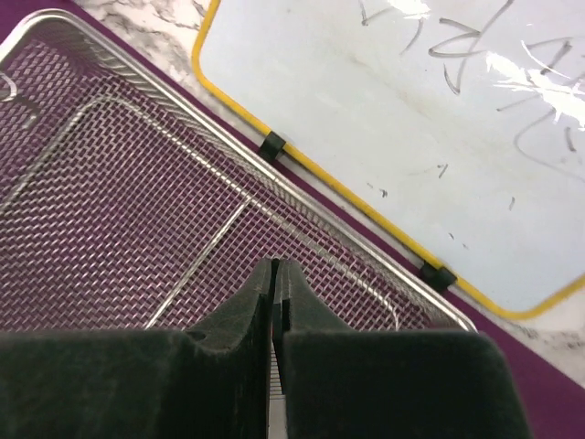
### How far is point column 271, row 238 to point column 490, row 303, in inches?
Approximately 6 in

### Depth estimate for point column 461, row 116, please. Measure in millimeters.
Approximately 209 mm

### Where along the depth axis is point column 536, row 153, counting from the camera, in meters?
Approximately 0.20 m

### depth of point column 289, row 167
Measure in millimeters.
Approximately 279 mm

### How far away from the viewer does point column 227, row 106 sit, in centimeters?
Approximately 29 cm

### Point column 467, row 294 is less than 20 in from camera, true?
Yes

